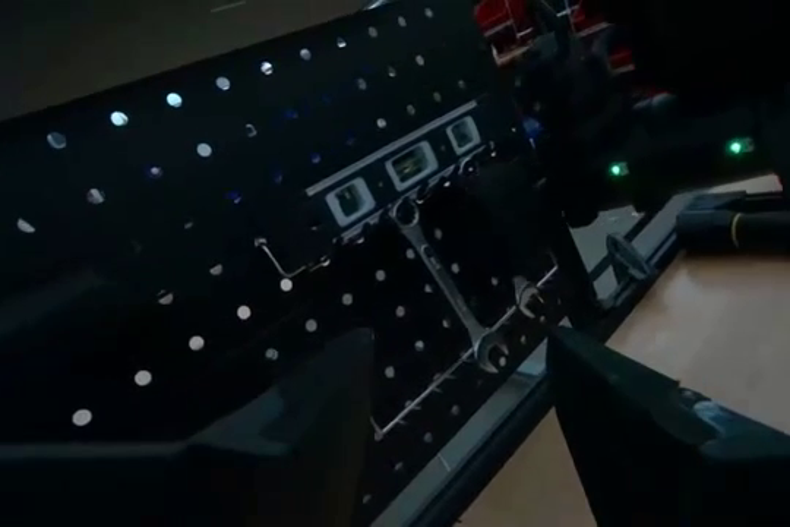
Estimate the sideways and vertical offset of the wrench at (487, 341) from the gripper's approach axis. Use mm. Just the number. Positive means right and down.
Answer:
43, 145
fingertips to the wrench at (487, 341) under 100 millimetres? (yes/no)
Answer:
no
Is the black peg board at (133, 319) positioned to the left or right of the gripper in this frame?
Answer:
left
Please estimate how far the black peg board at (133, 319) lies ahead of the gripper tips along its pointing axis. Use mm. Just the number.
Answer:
135
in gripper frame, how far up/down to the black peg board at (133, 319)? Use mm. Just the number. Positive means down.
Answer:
59
